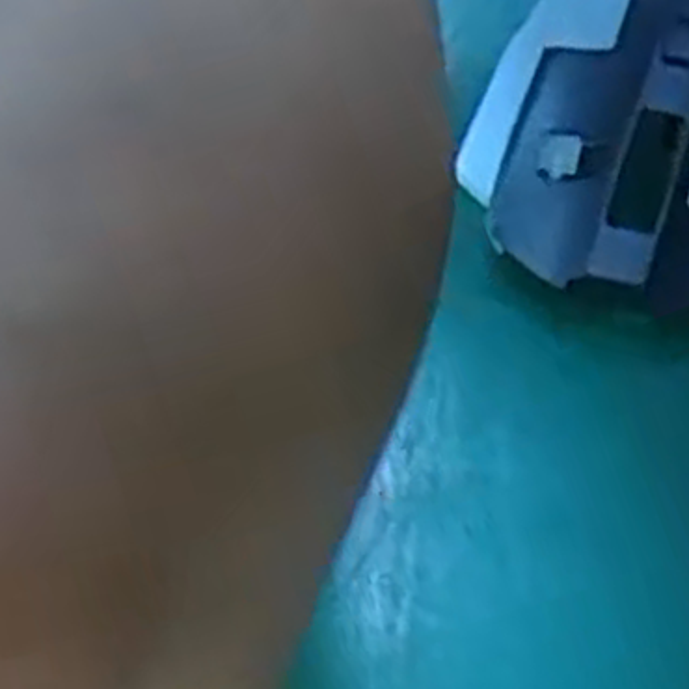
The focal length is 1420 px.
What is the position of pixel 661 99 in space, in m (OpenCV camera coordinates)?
(0.058, -0.045, 0.264)

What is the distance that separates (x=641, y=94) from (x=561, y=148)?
18mm

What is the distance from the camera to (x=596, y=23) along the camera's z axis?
0.916 ft

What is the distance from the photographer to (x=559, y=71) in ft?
0.899

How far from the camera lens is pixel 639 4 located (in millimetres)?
276

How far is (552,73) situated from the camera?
0.900 feet

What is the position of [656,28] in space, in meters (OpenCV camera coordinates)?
(0.059, -0.059, 0.271)

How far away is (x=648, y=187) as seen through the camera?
0.260 meters

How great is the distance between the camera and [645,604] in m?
0.247

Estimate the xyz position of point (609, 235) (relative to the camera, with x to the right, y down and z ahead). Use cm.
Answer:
(4.8, -2.0, 25.9)

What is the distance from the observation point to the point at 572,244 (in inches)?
10.32

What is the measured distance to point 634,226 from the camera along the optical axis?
25.9cm

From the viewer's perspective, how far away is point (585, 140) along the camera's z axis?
0.271m
